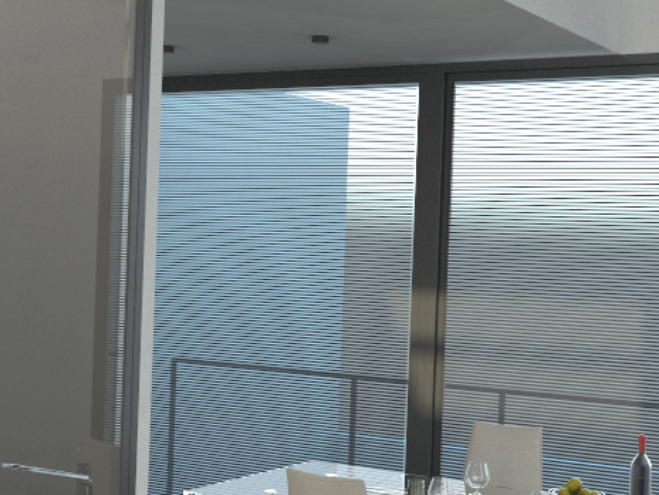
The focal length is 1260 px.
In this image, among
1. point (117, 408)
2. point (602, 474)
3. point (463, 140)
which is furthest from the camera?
point (463, 140)

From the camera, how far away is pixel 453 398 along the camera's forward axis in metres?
6.54

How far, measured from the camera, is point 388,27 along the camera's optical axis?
5636 mm

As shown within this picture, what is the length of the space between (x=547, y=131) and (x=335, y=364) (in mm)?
1742

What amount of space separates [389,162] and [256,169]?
2.86 feet

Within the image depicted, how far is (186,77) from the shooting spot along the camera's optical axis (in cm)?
750

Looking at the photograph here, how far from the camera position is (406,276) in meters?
6.70

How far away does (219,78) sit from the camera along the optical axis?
7.37 meters

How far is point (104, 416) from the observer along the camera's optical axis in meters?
3.25

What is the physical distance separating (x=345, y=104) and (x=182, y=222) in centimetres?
128

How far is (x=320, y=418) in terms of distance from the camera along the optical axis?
6971 mm

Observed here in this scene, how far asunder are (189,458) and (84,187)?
452cm

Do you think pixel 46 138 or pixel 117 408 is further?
pixel 117 408

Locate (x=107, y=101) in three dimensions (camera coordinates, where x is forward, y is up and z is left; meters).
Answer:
(3.22, 0.37, 0.56)

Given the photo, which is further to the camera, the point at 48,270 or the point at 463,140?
the point at 463,140

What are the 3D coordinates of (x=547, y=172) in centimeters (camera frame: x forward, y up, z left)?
(629, 37, -109)

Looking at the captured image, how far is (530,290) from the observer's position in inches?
250

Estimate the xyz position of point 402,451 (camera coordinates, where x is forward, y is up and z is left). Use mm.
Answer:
(6710, -1089, -392)

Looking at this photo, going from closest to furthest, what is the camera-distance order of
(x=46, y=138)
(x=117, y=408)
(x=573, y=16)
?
1. (x=46, y=138)
2. (x=117, y=408)
3. (x=573, y=16)

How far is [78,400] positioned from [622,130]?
3708 millimetres

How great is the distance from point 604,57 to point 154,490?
366 centimetres

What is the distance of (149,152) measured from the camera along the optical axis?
3.36 metres
